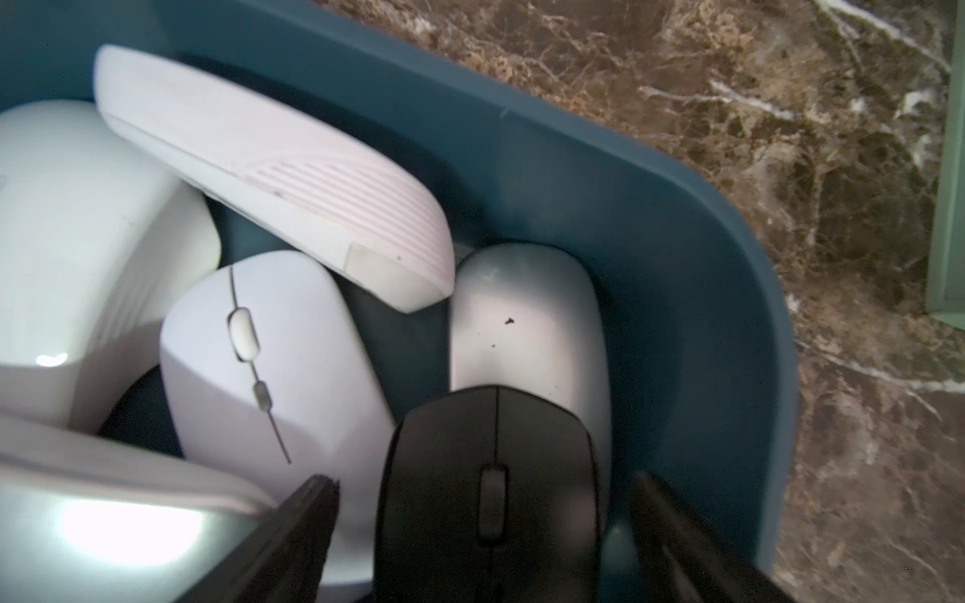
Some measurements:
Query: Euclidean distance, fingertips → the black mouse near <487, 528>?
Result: 0.017 m
